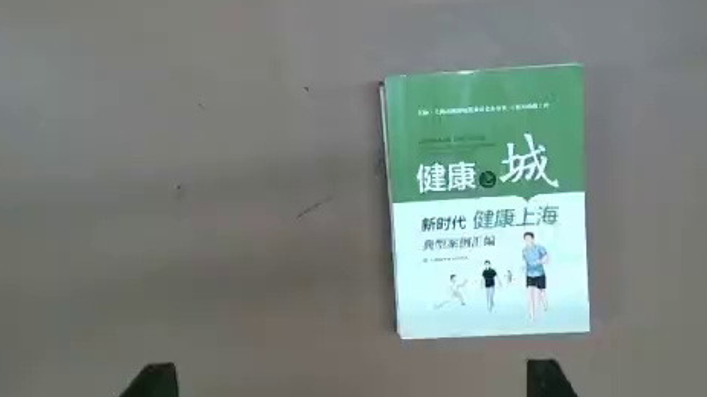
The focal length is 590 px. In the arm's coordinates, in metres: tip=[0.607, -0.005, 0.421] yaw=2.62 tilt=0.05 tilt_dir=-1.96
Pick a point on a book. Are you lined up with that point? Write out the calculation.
Book: at (484, 145)
Spot straight below the gripper: (385, 184)
Gap right in the picture ≈ 0.089 m
Gap up in the picture ≈ 0.038 m
Picture right, in the arm's axes = (cos(yaw), sin(yaw)) = (cos(2.62), sin(2.62)) = (-0.867, 0.498)
Picture up, in the arm's axes = (-sin(yaw), cos(yaw)) = (-0.498, -0.867)
Move = gap right × picture right + gap up × picture up = 0.089 × (-0.867, 0.498) + 0.038 × (-0.498, -0.867) = (-0.096, 0.011) m
Target = tip + move = (0.607, -0.005) + (-0.096, 0.011) = (0.511, 0.006) m
Distance to move = √((-0.096)² + 0.011²) = 0.097 m
Lined up (within 0.02 m)? 0.097 ≥ 0.02, so no
